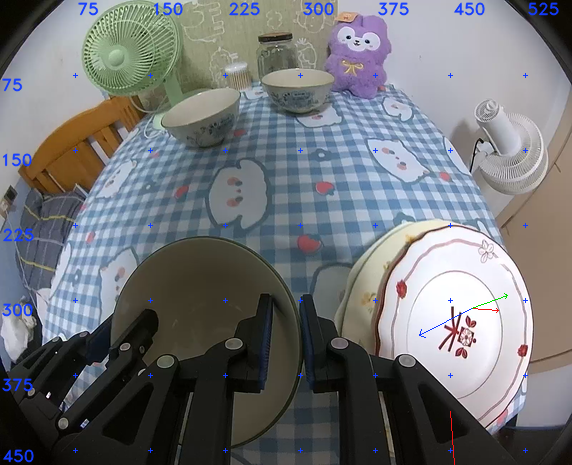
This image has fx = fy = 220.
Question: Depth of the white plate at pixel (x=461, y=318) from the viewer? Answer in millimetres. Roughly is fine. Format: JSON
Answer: {"estimate_mm": 136}

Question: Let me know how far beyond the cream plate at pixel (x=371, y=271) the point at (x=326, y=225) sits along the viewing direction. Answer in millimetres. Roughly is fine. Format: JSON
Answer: {"estimate_mm": 70}

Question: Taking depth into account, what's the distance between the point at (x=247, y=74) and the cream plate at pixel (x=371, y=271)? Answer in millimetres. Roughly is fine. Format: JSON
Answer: {"estimate_mm": 486}

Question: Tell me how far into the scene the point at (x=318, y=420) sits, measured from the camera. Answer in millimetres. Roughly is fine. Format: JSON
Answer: {"estimate_mm": 135}

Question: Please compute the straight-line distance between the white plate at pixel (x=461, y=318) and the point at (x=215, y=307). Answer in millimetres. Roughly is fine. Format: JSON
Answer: {"estimate_mm": 204}

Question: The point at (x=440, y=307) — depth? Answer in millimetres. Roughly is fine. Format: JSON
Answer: {"estimate_mm": 144}

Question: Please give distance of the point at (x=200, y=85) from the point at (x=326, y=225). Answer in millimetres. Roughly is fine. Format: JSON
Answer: {"estimate_mm": 529}

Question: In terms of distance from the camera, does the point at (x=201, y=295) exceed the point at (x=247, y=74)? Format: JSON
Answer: {"estimate": false}

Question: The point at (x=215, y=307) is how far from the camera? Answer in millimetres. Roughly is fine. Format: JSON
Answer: {"estimate_mm": 153}

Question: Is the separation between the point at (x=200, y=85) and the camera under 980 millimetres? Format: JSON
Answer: {"estimate": true}

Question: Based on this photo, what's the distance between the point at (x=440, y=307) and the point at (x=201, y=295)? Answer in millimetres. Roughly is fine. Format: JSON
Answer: {"estimate_mm": 191}

